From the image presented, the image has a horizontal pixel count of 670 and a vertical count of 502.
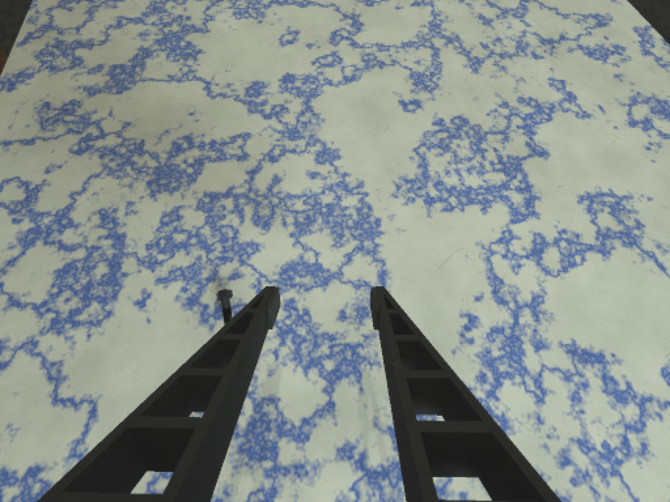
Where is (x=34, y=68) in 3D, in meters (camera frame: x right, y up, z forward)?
(-0.298, 0.181, 0.295)

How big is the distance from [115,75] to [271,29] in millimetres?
167

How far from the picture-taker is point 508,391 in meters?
0.187

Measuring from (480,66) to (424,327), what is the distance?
287 millimetres

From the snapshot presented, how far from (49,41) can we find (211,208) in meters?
0.286

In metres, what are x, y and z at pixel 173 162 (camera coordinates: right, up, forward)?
(-0.137, 0.075, 0.252)

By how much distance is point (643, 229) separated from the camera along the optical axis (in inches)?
9.34

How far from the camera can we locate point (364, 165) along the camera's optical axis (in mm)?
256

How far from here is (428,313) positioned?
0.206 metres

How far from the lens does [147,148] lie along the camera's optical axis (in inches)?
10.15

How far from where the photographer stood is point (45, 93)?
0.281m

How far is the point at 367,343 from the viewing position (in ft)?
0.645

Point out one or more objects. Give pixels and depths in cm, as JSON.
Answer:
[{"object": "bolt", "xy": [225, 303], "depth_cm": 19.7}]

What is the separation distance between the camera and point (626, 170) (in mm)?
261

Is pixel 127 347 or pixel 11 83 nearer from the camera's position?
pixel 127 347

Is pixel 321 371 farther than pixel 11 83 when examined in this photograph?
No

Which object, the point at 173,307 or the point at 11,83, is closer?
the point at 173,307

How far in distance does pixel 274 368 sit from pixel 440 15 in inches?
16.48
